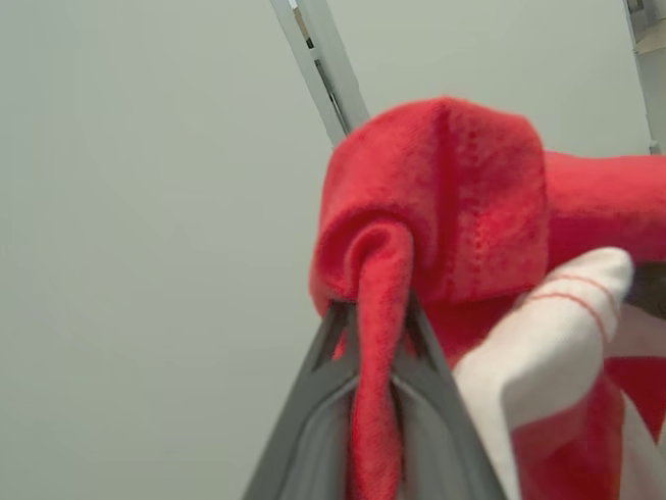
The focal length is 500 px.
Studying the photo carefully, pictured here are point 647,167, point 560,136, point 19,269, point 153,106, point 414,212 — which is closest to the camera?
point 414,212

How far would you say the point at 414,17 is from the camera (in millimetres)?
843

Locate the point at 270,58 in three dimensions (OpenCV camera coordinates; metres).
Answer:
(-0.081, -0.256, 0.692)

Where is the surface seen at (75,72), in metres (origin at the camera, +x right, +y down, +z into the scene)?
(-0.270, -0.186, 0.547)

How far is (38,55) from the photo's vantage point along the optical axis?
1.722 ft

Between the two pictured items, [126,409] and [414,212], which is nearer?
[414,212]

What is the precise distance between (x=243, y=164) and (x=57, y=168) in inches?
8.53

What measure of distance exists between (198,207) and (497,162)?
1.849ft

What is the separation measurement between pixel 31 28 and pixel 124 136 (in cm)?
13.0

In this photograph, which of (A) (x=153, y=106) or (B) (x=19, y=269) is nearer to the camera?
(B) (x=19, y=269)

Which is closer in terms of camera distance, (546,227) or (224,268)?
(546,227)

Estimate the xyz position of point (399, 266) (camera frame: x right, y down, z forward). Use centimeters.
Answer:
(1.2, 0.3, 8.7)

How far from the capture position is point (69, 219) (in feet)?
1.78

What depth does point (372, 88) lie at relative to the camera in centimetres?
79.1

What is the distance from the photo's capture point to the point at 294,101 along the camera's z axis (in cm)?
71.1

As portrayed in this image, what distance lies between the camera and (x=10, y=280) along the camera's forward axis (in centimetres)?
50.8

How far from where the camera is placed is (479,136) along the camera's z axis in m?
0.10

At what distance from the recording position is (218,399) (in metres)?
0.63

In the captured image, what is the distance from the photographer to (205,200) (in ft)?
2.08

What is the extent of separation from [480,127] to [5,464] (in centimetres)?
59.9

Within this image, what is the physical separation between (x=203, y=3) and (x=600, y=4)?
1.02m

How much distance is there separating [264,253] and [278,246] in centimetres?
2.4

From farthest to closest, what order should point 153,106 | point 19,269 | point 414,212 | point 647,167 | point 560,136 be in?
1. point 560,136
2. point 153,106
3. point 19,269
4. point 647,167
5. point 414,212
